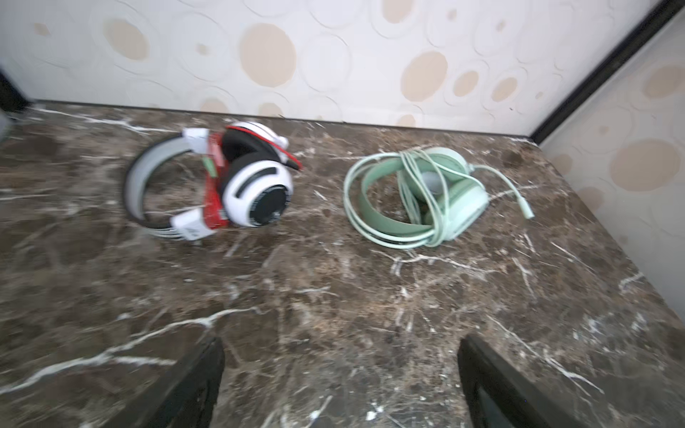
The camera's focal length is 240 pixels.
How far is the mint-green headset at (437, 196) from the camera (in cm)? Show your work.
True size ≈ 14.5 cm
Opposite edges: (432, 148), (442, 242)
Apparent size = √((442 - 432)² + (242 - 148)²) = 95 px
Depth = focal length · true size / apparent size = 240 · 14.5 / 95 = 36.6 cm
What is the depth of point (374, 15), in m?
0.427
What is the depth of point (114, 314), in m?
0.273
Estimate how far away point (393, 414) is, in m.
0.274
